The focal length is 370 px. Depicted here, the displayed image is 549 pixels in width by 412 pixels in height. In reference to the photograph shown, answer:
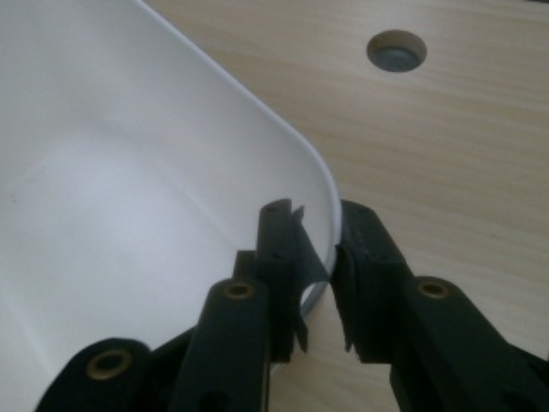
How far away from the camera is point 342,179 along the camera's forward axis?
0.269 m

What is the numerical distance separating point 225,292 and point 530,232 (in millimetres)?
242

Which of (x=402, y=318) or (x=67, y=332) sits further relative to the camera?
(x=67, y=332)

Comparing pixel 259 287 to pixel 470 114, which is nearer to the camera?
pixel 259 287

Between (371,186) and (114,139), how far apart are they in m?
0.195

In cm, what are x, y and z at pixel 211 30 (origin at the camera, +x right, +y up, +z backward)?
(-5.9, 16.5, -34.8)

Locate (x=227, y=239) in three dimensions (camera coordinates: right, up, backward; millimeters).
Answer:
(-31, -22, -243)

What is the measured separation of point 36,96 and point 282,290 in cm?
27.4

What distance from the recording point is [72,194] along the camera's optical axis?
10.71 inches

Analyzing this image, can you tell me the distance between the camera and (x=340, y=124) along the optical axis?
0.947 ft

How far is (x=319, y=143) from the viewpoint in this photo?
0.283 m

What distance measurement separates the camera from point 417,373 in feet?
0.220

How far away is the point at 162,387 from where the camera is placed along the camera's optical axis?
62mm

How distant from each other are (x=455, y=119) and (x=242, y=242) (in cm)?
18.5

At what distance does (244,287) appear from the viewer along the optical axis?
7.2 cm

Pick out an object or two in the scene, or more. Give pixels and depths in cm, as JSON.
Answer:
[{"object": "bin", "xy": [90, 213], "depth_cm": 26.4}]

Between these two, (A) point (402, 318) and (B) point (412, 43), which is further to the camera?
(B) point (412, 43)

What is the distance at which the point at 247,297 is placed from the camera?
69 mm
